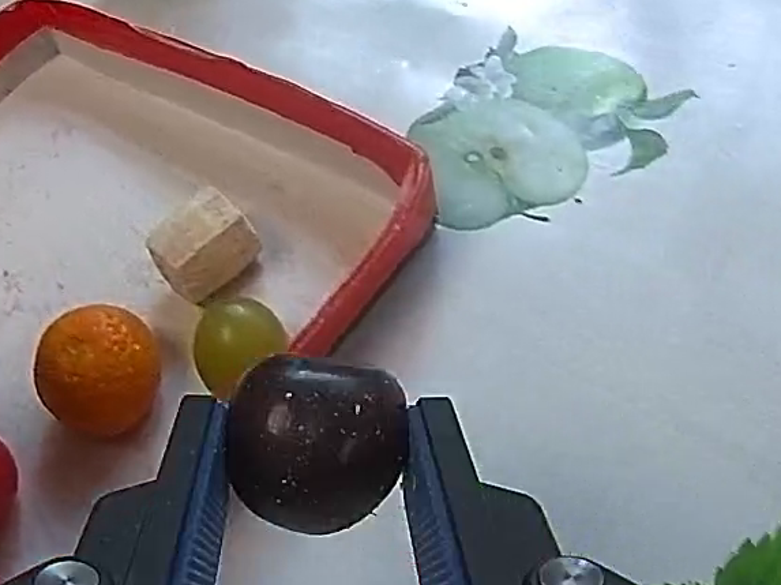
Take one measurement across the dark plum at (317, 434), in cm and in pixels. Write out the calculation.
Real size ≈ 2.7 cm
Edge pixels: (307, 535), (326, 358)
Apparent size = sqrt((326 - 307)^2 + (535 - 358)^2) = 178 px
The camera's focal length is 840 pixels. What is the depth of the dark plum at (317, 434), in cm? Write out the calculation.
Distance from the camera = focal length * real size / apparent size = 840 * 2.7 / 178 = 12.7 cm
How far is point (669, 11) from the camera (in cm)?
28.8
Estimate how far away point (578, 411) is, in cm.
19.9
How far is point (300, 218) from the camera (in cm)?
25.7
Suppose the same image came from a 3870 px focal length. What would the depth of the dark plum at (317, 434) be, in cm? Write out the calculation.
Distance from the camera = focal length * real size / apparent size = 3870 * 2.7 / 178 = 58.7 cm
